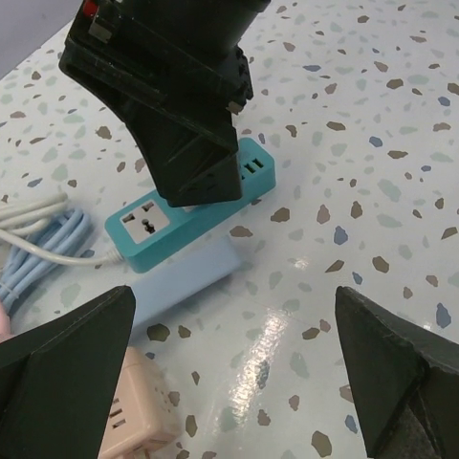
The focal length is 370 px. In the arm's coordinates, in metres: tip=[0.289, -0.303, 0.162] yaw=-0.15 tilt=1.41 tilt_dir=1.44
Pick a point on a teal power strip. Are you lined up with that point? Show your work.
Teal power strip: at (148, 229)
Where the gripper would land if it went straight down: (263, 374)
Error right in the image ~ -0.093 m
Error up in the image ~ 0.113 m
Image right, in the arm's axes = (cos(yaw), sin(yaw)) = (cos(-0.15), sin(-0.15)) = (0.989, -0.149)
Image up, in the arm's axes = (-sin(yaw), cos(yaw)) = (0.149, 0.989)
Move = error right * image right + error up * image up = -0.093 * (0.989, -0.149) + 0.113 * (0.149, 0.989) = (-0.075, 0.126) m
Goal = tip + move = (0.289, -0.303) + (-0.075, 0.126) = (0.214, -0.177) m
Length of the move = sqrt((-0.075)**2 + 0.126**2) = 0.147 m
Lined up (within 0.02 m)? 0.147 >= 0.02, so no
